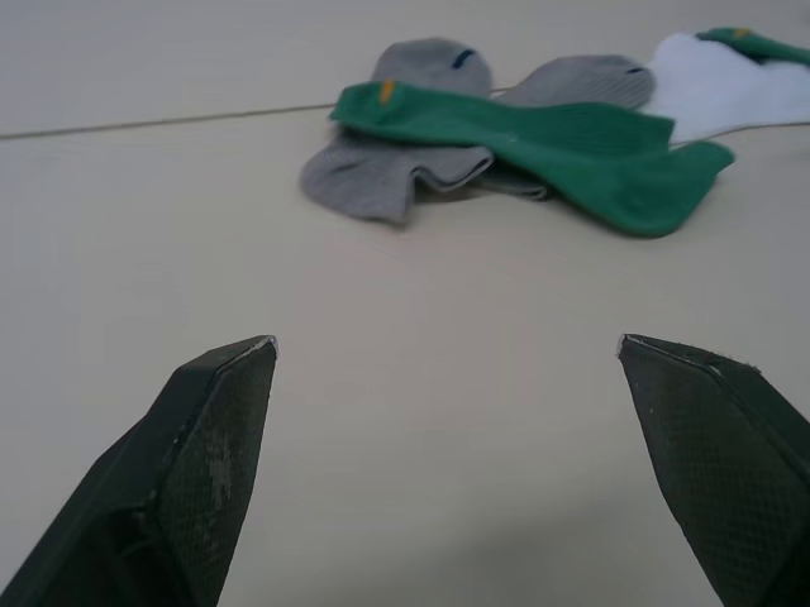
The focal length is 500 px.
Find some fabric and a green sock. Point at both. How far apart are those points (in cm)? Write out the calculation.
Fabric: pixel (715, 91), depth ~ 35.1 cm
Green sock: pixel (605, 157), depth ~ 27.0 cm
Difference across the image ~ 13.3 cm
Depth difference = 35.1 - 27.0 = 8.1 cm
Straight-line distance = sqrt(difference across the image**2 + depth difference**2) = sqrt(13.3**2 + 8.1**2) = 15.6 cm
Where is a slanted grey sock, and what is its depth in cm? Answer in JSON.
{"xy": [363, 176], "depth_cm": 25.4}
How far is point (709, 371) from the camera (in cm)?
7.4
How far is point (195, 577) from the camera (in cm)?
6.3
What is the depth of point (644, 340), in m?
0.09
